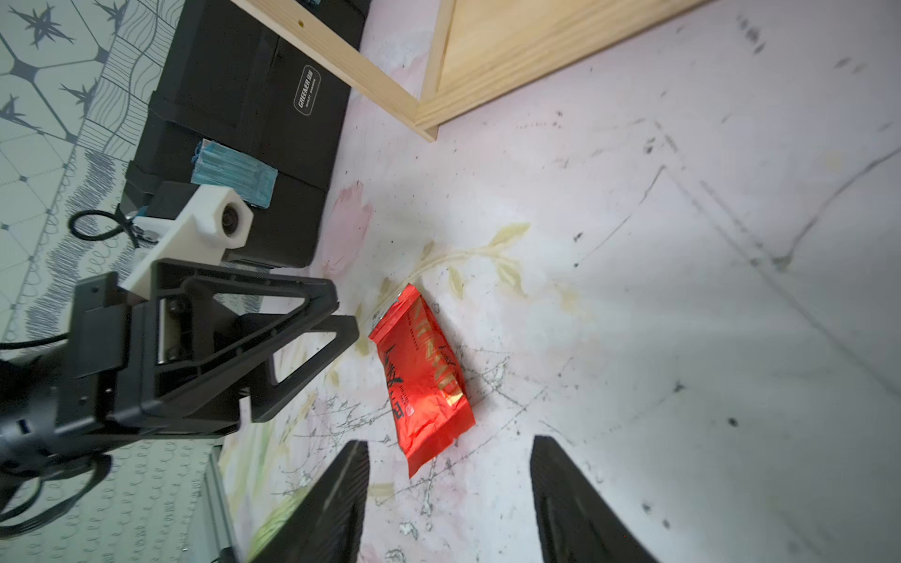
### To get the tool pointing straight at the label, which way do I go and by how much? (Unit: m)
0.176 m left, 0.109 m up

### What lateral offset do the fingertips have to make up to be aligned with the red foil tea bag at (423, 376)? (Unit: m)
0.014 m left

### camera to the red foil tea bag distance pls
(Unit: m)
0.186 m

